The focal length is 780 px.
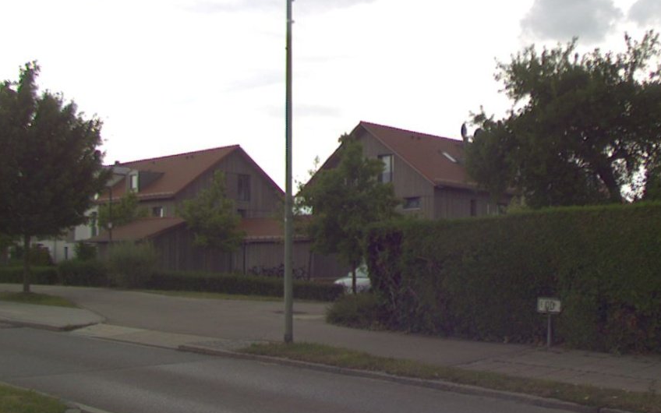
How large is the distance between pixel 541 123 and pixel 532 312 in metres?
6.15

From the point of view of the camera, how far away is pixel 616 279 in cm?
1040

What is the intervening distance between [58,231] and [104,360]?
13896 mm

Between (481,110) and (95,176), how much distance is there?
1256 centimetres

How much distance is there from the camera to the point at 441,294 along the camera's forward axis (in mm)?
12697

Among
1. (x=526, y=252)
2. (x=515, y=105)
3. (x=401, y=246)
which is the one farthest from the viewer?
(x=515, y=105)

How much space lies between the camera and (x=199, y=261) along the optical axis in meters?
37.3

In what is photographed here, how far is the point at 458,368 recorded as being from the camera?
10.2 m

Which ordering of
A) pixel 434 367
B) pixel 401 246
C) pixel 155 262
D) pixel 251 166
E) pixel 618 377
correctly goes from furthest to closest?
pixel 251 166 → pixel 155 262 → pixel 401 246 → pixel 434 367 → pixel 618 377

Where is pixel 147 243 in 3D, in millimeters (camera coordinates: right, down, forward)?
(-8074, 1617, 34767)

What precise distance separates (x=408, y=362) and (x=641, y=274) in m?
3.32

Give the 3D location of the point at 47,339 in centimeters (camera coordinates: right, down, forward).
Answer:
(-543, 249, 1508)

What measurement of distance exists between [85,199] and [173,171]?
40804mm

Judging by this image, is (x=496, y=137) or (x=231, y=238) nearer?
(x=496, y=137)

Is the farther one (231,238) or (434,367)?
(231,238)

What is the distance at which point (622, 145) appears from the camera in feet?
56.1

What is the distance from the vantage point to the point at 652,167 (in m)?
18.4

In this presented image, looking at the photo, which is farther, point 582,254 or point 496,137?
point 496,137

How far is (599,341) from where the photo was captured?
35.5ft

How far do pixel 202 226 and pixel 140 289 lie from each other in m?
5.03

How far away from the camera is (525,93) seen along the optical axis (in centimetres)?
1813

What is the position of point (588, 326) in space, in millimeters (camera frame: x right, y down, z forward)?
(3676, 1658, 10857)

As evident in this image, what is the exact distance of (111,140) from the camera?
25916mm
